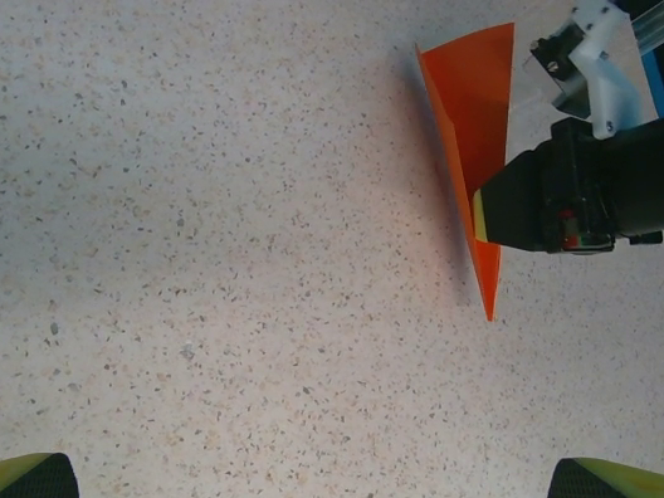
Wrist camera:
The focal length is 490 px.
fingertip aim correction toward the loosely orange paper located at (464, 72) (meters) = right by 0.11, then up by 0.06
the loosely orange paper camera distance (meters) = 0.35
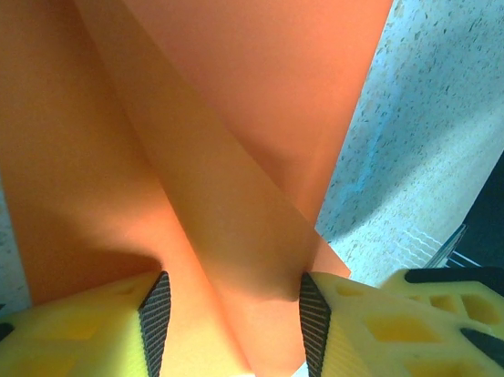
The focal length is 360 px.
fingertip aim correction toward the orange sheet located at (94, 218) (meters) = left by 0.03, then up by 0.03
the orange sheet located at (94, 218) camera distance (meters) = 0.07
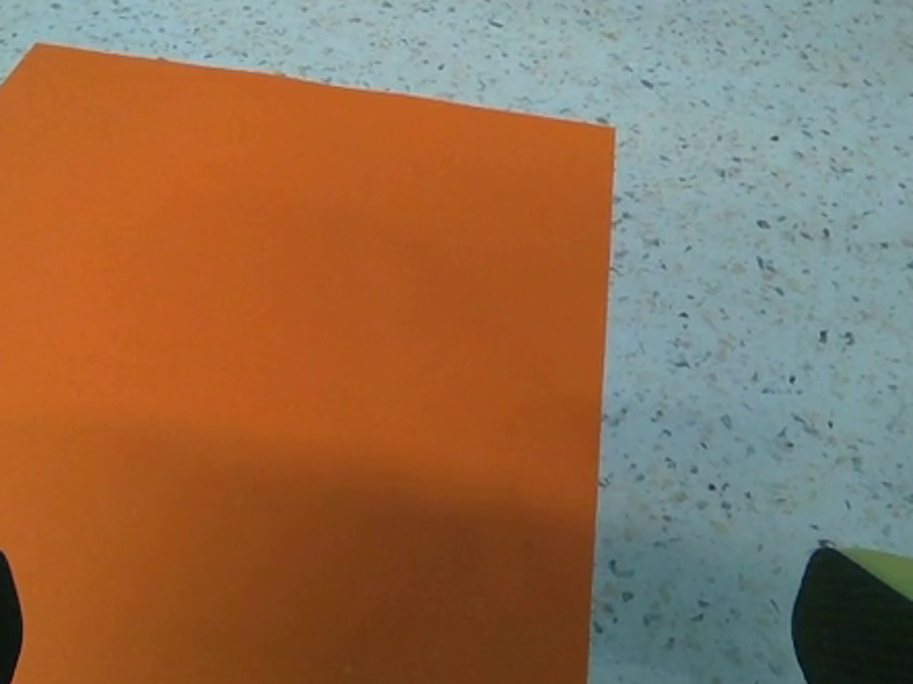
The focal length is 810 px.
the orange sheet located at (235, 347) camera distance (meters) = 0.20
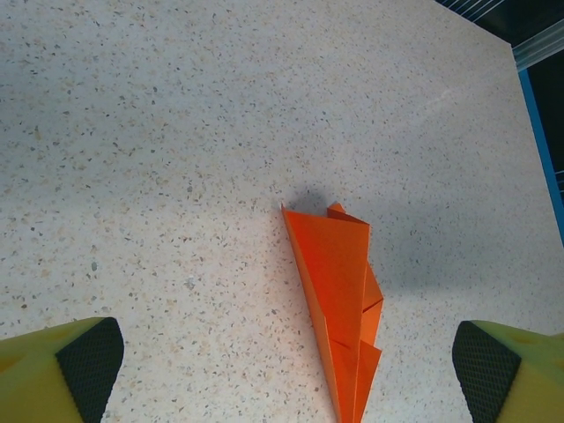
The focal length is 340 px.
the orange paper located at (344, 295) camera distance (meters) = 0.26
